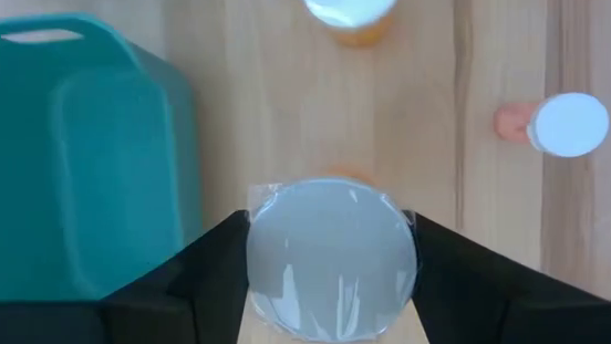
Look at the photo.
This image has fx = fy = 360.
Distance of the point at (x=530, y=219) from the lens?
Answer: 0.215 m
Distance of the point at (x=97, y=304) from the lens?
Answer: 0.036 m
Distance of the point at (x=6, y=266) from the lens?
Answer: 0.233 m
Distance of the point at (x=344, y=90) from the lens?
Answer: 0.224 m
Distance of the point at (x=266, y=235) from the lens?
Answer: 0.094 m
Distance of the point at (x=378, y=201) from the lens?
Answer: 0.089 m
